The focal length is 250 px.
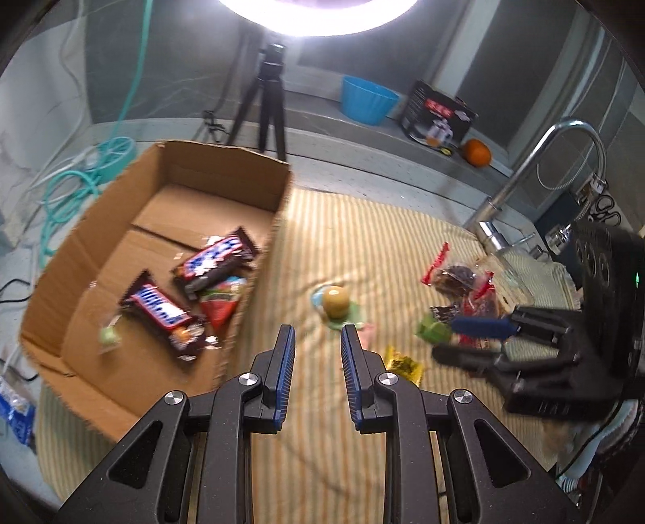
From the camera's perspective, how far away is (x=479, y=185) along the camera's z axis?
1.502 ft

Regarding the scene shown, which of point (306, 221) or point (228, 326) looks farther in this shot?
point (306, 221)

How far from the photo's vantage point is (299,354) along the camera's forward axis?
196 mm

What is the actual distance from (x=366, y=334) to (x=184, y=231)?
0.205 metres

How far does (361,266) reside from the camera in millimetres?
264

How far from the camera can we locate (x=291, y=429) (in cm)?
16.0

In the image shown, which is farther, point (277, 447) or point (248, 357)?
point (248, 357)

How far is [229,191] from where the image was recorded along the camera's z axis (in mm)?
256

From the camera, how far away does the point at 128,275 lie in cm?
18.3

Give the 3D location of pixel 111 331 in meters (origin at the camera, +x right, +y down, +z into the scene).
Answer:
(-0.167, 0.052, 0.143)

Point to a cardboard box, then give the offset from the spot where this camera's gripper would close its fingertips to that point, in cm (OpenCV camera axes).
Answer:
(258, 194), offset (-6.4, -11.5, 12.5)

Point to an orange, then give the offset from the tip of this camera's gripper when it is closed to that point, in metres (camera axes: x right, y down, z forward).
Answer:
(478,152), offset (0.354, -0.290, 0.289)

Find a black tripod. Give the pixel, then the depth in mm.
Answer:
(266, 101), 285 mm

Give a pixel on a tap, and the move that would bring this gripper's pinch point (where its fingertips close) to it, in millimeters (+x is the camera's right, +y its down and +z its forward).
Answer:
(520, 173), offset (310, -179, 132)

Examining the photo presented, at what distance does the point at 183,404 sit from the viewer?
0.201 feet

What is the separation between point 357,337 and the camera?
0.357 feet

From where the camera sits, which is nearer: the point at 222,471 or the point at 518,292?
the point at 222,471

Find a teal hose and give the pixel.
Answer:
(73,181)

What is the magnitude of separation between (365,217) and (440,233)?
12.8 cm

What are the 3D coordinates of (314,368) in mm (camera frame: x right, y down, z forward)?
(-3, 82, 193)

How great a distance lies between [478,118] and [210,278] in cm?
70.3

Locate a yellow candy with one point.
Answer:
(403,365)

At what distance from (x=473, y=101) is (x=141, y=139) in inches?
29.44
